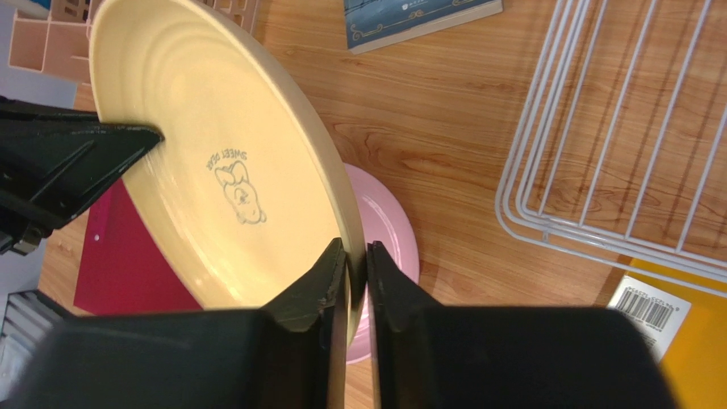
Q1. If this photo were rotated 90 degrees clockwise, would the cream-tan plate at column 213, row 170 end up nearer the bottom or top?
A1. top

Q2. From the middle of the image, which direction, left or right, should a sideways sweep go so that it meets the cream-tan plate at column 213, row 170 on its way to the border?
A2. left

